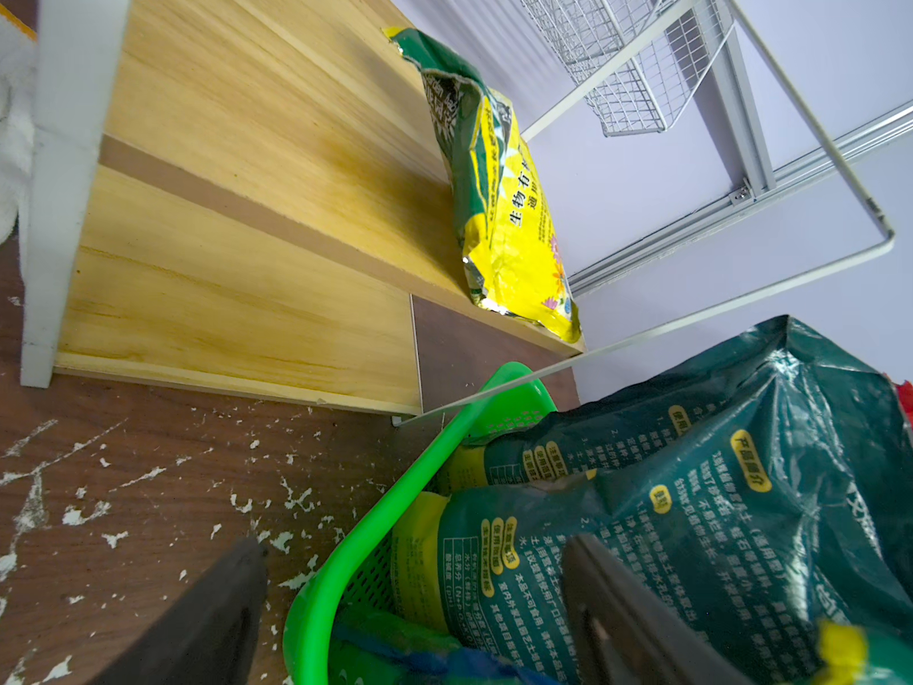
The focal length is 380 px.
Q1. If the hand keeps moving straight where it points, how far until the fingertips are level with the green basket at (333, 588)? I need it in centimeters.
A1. About 6.4cm.

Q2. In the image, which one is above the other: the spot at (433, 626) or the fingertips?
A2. The fingertips.

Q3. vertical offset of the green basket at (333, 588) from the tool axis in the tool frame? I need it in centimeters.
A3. 11.6cm down.

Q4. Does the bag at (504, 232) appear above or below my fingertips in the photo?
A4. Above.

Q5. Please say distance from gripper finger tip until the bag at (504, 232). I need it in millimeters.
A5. About 142mm.

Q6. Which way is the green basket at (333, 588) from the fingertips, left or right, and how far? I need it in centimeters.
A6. 4.0cm to the left.

